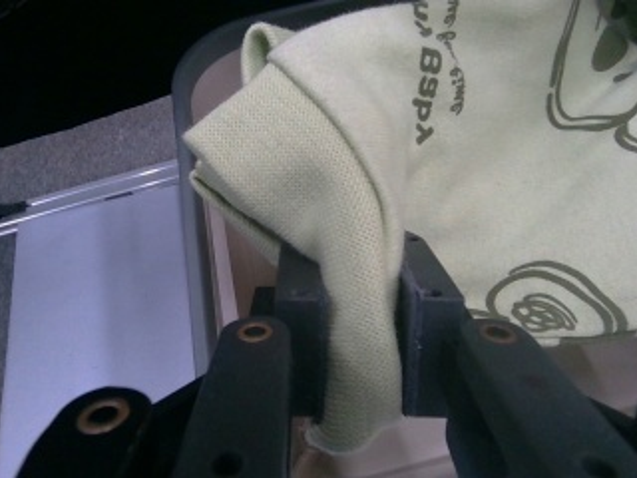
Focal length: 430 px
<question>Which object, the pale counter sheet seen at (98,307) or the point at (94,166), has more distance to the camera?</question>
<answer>point at (94,166)</answer>
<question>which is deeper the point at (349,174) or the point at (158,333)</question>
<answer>point at (158,333)</answer>
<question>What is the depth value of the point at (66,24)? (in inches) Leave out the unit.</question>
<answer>31.3</answer>
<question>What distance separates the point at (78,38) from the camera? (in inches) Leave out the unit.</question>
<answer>32.6</answer>
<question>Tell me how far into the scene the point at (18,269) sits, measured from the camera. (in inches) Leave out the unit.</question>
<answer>9.3</answer>
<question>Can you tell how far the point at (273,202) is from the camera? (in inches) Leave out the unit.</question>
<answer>3.5</answer>
